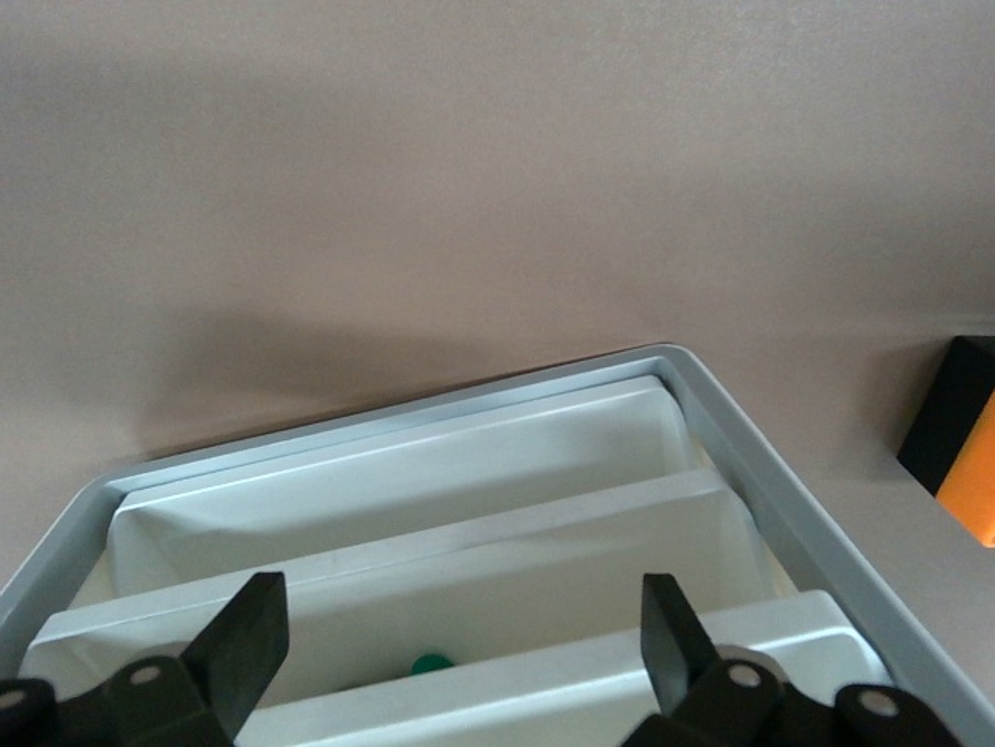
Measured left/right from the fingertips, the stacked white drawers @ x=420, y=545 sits 1.9 centimeters left.
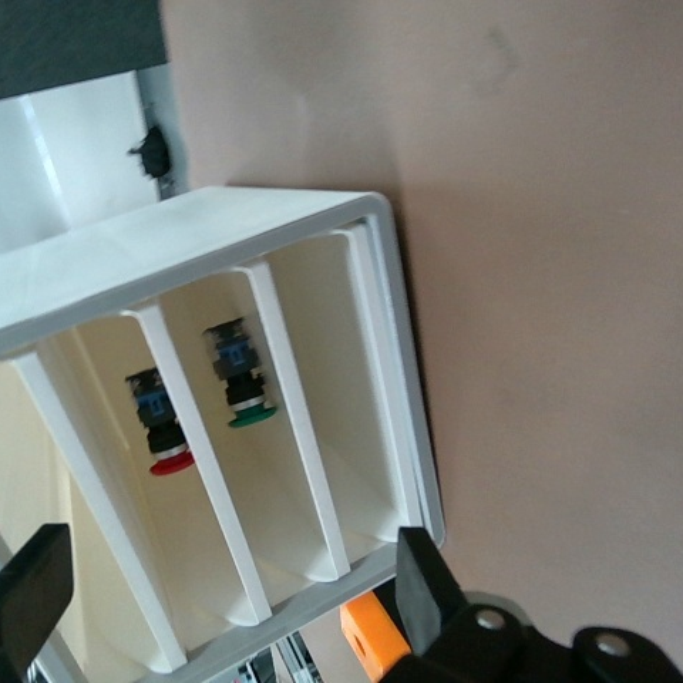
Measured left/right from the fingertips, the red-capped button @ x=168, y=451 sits 6.3 centimeters left.
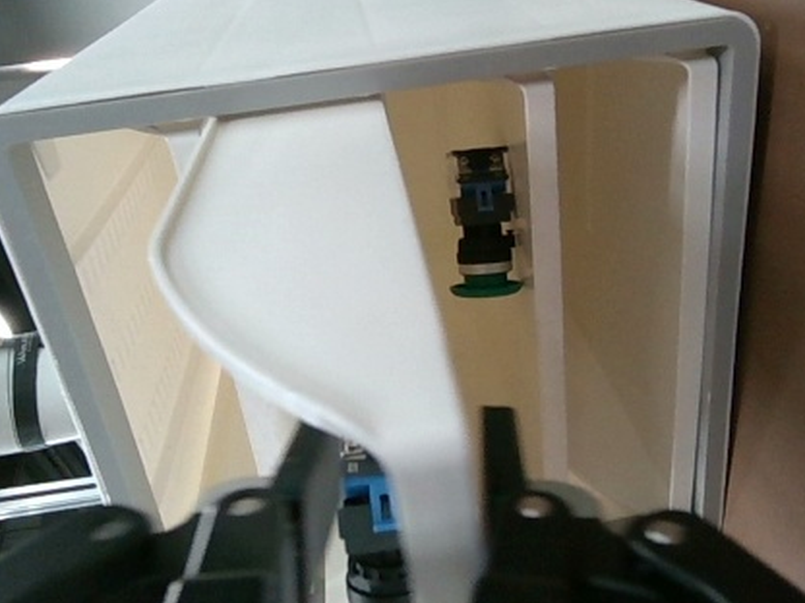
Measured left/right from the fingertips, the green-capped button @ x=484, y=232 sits 2.7 centimeters right.
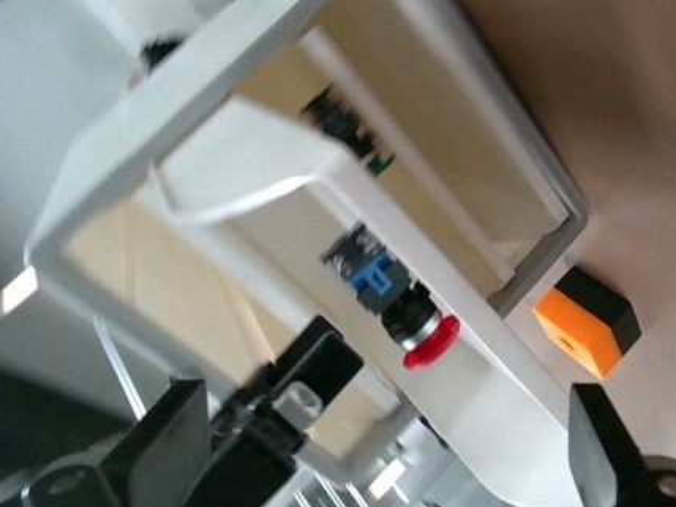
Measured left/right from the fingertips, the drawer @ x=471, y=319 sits 2.9 centimeters right.
